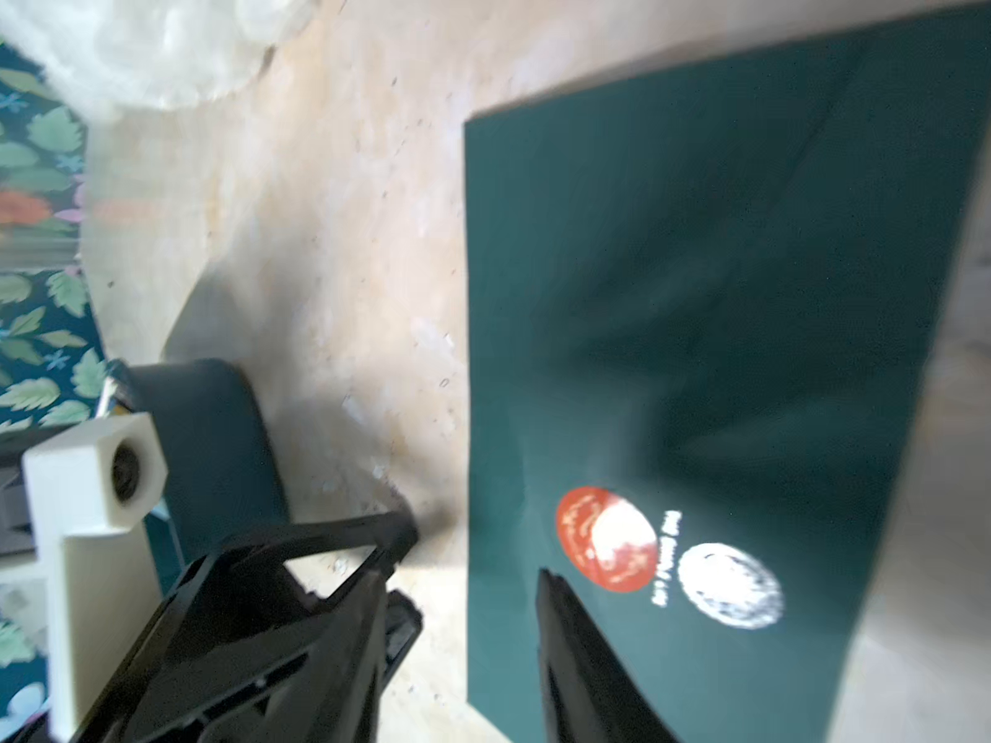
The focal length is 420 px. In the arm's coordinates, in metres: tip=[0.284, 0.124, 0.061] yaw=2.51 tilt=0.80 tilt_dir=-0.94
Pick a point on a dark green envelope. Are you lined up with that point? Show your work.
Dark green envelope: pixel (716, 215)
Going straight down, the gripper lands at: (567, 503)
Offset right in the picture ≈ 0.030 m
Offset up in the picture ≈ 0.080 m
Picture right, in the arm's axes = (cos(yaw), sin(yaw)) = (cos(2.51), sin(2.51)) = (-0.807, 0.590)
Picture up, in the arm's axes = (-sin(yaw), cos(yaw)) = (-0.590, -0.807)
Move = offset right × picture right + offset up × picture up = 0.030 × (-0.807, 0.590) + 0.080 × (-0.590, -0.807) = (-0.071, -0.047) m
New position = tip + move = (0.284, 0.124) + (-0.071, -0.047) = (0.213, 0.077) m
Length of the move = √((-0.071)² + (-0.047)²) = 0.085 m
Lined up (within 0.02 m)? 0.085 ≥ 0.02, so no
